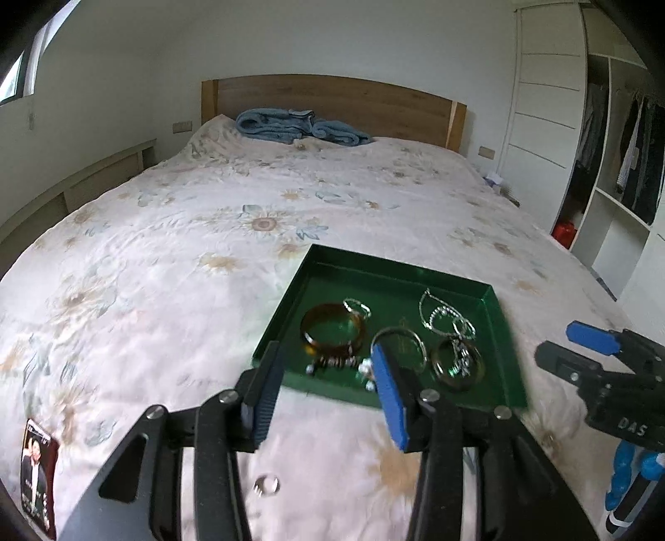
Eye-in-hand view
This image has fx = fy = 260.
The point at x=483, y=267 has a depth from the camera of 17 inches.
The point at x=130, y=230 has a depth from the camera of 18 inches.
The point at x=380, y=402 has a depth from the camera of 8 inches.
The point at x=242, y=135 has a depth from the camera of 45 inches.
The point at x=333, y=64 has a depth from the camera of 48 inches.
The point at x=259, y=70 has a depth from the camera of 48 inches.
